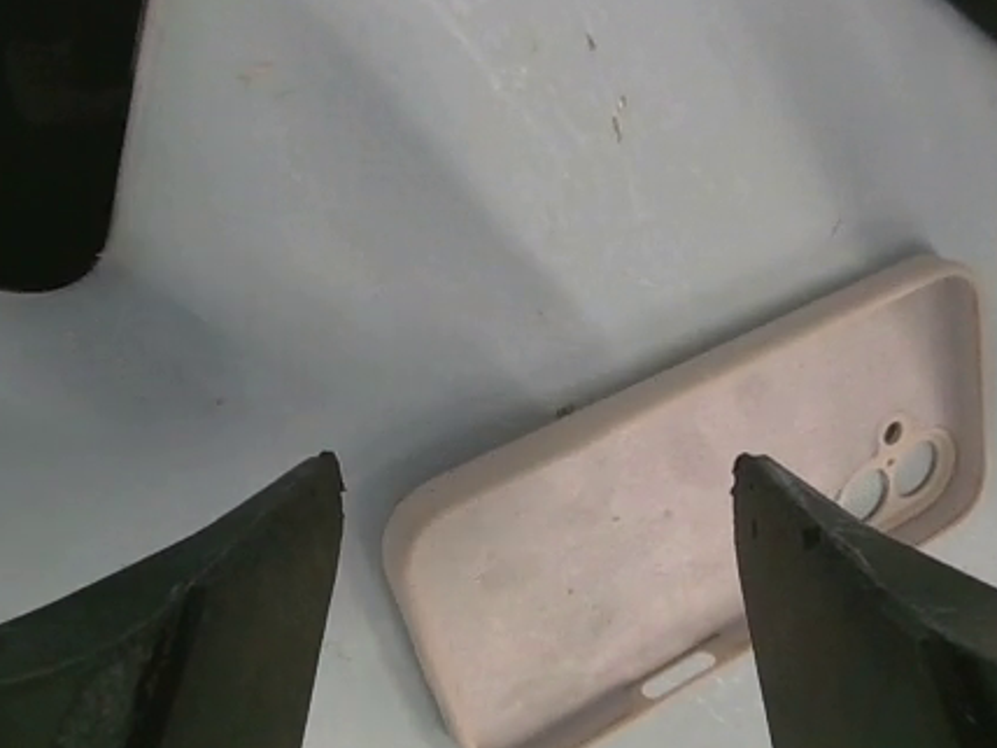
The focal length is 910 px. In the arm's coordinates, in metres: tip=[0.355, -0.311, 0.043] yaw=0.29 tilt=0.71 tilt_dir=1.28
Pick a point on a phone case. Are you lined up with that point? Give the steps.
Phone case: at (560, 569)
Going straight down, the gripper lands at: (469, 411)
Offset right in the image ≈ 0.019 m
Offset up in the image ≈ -0.040 m
Image right, in the arm's axes = (cos(yaw), sin(yaw)) = (cos(0.29), sin(0.29)) = (0.958, 0.286)
Image up, in the arm's axes = (-sin(yaw), cos(yaw)) = (-0.286, 0.958)
Move = offset right · image right + offset up · image up = 0.019 · (0.958, 0.286) + (-0.040) · (-0.286, 0.958) = (0.030, -0.033) m
Target = tip + move = (0.355, -0.311) + (0.030, -0.033) = (0.385, -0.344) m
Distance to move = √(0.030² + (-0.033)²) = 0.045 m
Lined up (within 0.02 m)? 0.045 ≥ 0.02, so no
